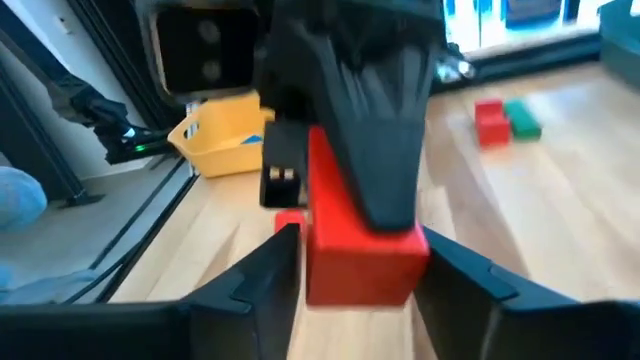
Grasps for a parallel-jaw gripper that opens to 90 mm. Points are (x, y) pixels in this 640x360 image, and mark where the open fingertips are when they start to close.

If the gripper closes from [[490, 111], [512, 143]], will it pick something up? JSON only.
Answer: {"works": true}

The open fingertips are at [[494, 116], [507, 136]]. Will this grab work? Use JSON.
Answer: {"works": false, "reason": "too_narrow"}

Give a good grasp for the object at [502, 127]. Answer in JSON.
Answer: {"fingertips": [[466, 129], [541, 117]]}

